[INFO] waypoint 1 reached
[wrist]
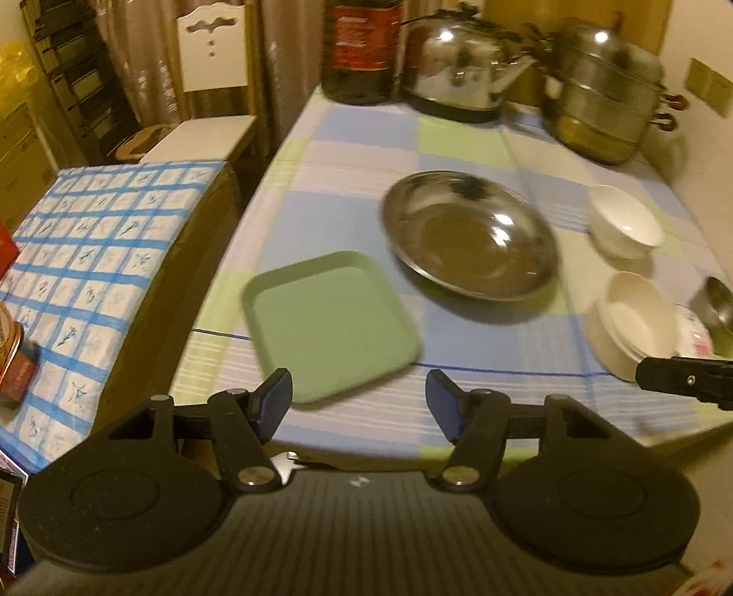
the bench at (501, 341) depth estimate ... 317 mm.
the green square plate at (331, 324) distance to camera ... 313 mm.
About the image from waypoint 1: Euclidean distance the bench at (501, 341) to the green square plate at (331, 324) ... 162 mm.
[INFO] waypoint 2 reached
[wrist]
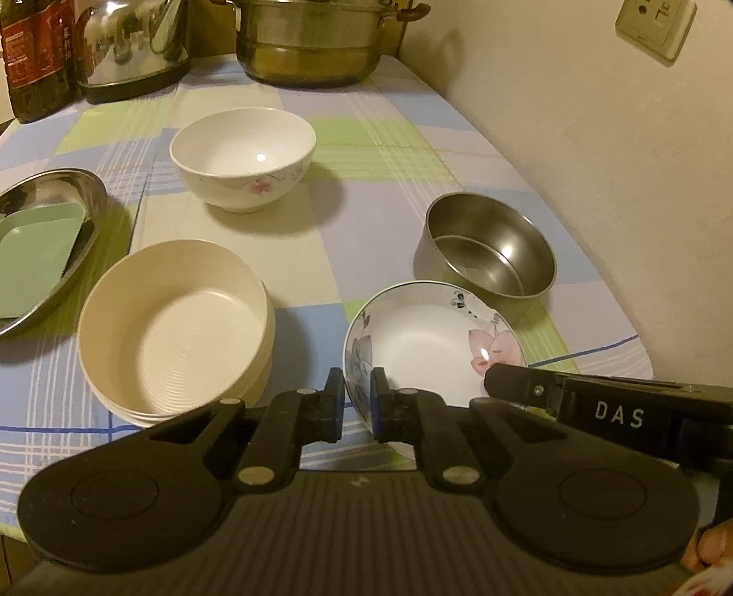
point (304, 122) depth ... 279 mm.
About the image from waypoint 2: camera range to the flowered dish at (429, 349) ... 195 mm.
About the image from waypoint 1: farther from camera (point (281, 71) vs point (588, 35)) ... Point (281, 71).
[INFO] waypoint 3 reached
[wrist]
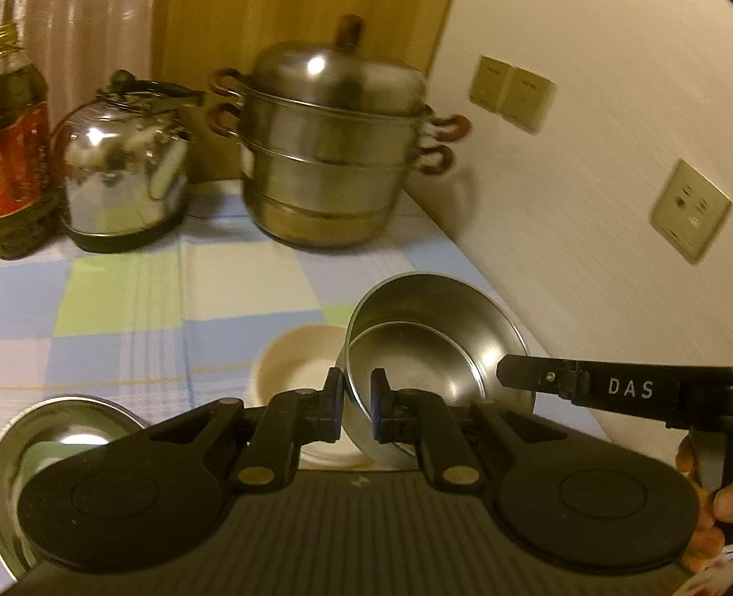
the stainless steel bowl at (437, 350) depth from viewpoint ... 221 mm.
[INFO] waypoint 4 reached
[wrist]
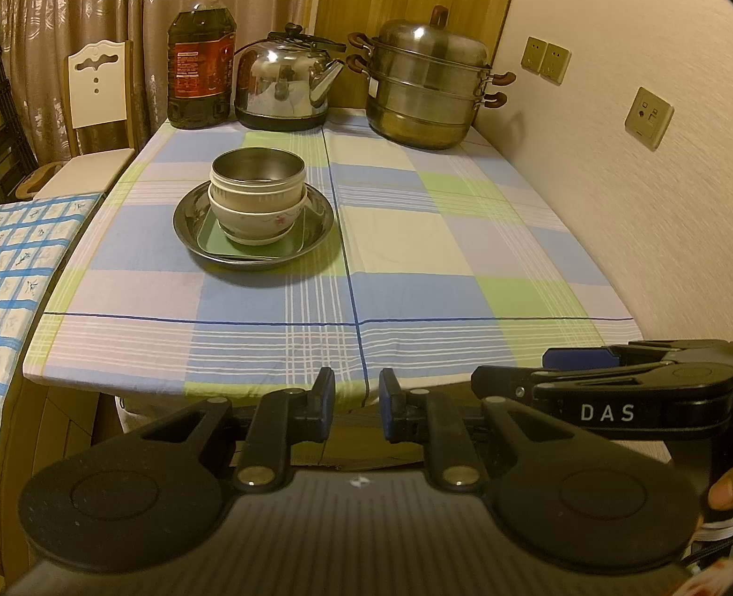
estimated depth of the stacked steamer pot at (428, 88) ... 619 mm.
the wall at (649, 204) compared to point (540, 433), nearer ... Point (540, 433).
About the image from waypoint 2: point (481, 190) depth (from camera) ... 377 mm.
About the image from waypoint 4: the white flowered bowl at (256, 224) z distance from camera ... 378 mm.
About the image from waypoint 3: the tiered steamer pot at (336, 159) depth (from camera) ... 411 mm.
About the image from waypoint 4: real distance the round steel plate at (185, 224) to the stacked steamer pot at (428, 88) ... 540 mm.
